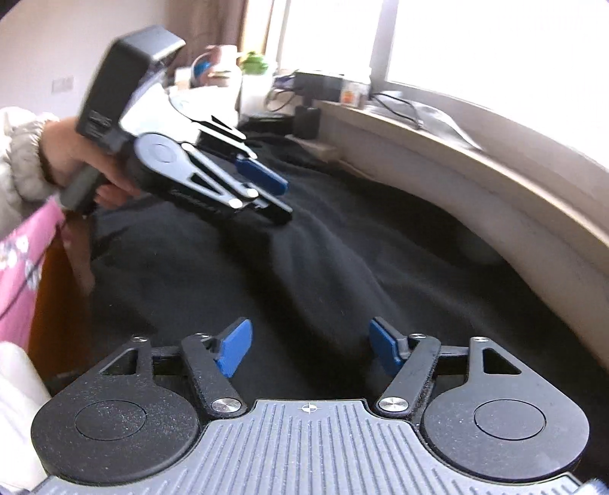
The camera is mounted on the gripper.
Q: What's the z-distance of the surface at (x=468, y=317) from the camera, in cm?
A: around 19.5 centimeters
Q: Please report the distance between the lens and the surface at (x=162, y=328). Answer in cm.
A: around 14.2 centimeters
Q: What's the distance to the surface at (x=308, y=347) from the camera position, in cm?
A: around 14.1 centimeters
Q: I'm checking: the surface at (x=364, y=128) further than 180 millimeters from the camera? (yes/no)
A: yes
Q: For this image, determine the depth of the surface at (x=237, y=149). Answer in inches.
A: around 8.6 inches
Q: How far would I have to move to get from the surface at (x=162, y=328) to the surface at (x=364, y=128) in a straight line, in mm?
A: around 405 millimeters
